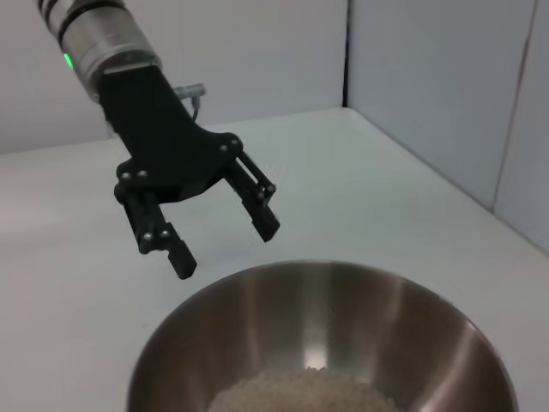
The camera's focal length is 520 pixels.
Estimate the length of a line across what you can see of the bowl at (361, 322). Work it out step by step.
Actual size ≈ 21.5 cm
Edges: (152, 336), (484, 336)
Size in pixels = 484 − 152 = 332 px
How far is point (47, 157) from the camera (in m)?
0.771
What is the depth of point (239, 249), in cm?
57.1
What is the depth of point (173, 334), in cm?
36.0
